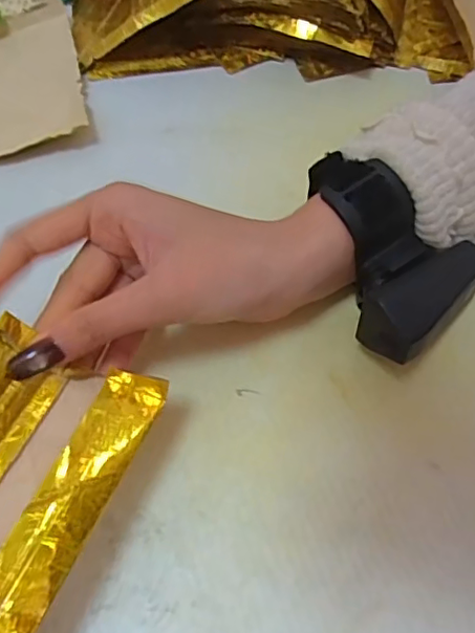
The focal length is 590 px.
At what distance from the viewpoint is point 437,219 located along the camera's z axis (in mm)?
264

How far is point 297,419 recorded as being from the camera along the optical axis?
279 millimetres

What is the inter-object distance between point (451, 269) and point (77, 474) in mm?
184

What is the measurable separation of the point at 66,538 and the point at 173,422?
0.249 ft

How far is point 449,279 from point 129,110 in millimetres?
223

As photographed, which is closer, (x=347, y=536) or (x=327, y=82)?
(x=347, y=536)

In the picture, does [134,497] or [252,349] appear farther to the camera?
[252,349]

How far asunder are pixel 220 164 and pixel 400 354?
6.50 inches

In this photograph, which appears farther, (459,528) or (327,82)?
(327,82)

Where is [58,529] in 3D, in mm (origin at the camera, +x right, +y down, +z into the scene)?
(-60, 72, 214)

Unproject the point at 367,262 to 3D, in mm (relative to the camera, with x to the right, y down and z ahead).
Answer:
(62, -26, 275)

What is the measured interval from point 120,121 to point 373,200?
18.3 cm

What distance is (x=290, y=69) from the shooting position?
1.266 feet

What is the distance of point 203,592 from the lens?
9.73 inches

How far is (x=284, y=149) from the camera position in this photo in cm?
34.8

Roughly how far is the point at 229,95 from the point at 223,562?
0.271m

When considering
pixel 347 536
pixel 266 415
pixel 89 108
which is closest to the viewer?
pixel 347 536

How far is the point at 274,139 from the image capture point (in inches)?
13.81

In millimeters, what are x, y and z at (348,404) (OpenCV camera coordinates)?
(53, 40, 280)

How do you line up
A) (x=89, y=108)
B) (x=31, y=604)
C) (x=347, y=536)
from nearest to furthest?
(x=31, y=604) → (x=347, y=536) → (x=89, y=108)

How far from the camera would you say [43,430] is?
0.240m

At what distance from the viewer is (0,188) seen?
33.5 centimetres

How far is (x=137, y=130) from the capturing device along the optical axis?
0.364 meters
